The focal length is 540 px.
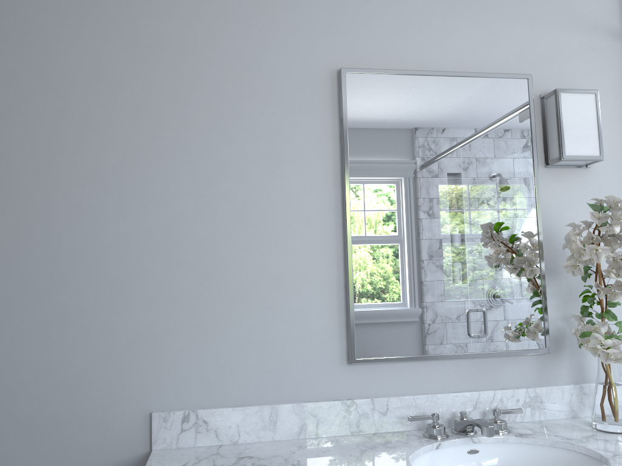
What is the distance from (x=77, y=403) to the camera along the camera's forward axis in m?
1.60

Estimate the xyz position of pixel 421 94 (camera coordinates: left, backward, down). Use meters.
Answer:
(-0.38, -1.84, -0.47)

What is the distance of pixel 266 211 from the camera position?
1.75 metres

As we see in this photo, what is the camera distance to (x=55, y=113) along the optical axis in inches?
65.8

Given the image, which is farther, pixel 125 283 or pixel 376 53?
pixel 376 53

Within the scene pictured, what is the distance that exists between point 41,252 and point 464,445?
1.41 m

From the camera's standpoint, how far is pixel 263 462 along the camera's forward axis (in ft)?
4.83

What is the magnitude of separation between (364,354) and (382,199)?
51 cm

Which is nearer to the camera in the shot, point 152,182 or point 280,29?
point 152,182

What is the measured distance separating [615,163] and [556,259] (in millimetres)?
431

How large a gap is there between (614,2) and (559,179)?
73cm

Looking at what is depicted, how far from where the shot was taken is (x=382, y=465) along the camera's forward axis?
4.66ft

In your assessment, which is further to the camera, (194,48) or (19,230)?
(194,48)

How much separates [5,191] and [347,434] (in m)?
1.29

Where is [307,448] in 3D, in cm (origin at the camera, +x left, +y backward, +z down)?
(1, -158, 63)

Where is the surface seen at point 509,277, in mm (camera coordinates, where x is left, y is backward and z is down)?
(-674, -1830, 152)

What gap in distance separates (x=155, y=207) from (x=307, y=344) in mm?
648

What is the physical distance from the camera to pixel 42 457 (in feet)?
5.17

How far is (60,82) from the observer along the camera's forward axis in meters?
1.68

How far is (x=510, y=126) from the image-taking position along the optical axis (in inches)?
74.1

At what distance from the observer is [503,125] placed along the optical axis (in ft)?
6.16
